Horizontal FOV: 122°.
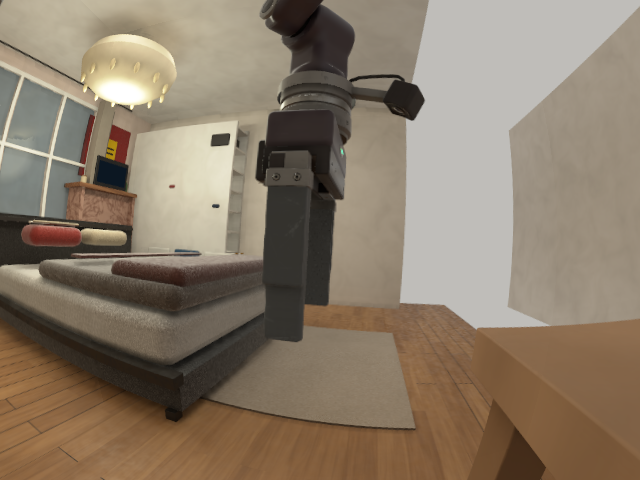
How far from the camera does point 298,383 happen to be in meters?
1.650

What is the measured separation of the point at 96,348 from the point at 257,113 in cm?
427.6

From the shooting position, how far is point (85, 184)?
3.192 metres

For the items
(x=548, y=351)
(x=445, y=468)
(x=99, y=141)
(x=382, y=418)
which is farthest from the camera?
(x=99, y=141)

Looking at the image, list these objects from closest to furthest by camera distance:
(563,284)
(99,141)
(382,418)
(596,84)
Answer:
(382,418) < (596,84) < (563,284) < (99,141)

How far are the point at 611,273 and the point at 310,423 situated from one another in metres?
2.918

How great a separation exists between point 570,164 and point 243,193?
4561 mm

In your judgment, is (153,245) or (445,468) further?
(153,245)

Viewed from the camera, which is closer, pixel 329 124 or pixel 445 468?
pixel 329 124

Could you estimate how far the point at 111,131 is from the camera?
154.54 inches

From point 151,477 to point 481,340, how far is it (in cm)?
113.8

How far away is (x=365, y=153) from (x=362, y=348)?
114.04 inches

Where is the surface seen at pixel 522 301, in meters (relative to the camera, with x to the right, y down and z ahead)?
(3.018, 0.916, 3.735)

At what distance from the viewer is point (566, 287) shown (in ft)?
8.710

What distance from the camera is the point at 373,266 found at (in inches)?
165.46

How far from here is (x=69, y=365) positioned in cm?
129.5

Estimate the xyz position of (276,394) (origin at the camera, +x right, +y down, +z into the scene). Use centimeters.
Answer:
(-23.7, 84.2, 148.6)

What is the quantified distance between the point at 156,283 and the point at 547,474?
189.3 cm

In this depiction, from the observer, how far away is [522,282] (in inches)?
149.73

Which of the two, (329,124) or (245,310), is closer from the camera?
(329,124)

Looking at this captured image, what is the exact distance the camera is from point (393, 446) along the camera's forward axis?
41.47 inches

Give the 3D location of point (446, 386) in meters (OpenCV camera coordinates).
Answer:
(0.795, 0.920, 1.629)

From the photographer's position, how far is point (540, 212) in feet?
11.056
